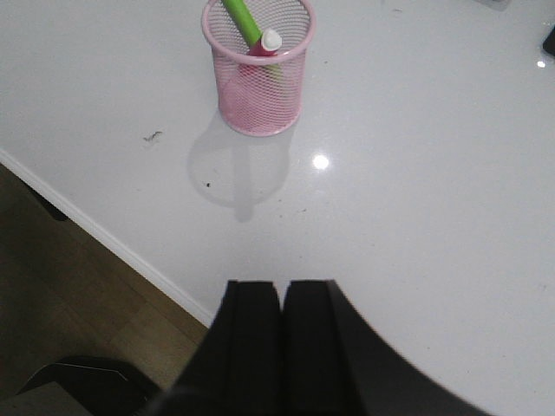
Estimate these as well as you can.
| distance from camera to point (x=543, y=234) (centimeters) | 36.2 |
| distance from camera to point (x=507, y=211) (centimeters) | 37.2 |
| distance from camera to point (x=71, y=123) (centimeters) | 40.4 |
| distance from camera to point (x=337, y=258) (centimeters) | 34.8 |
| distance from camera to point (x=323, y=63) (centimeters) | 44.8 |
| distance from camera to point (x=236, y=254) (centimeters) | 34.8 |
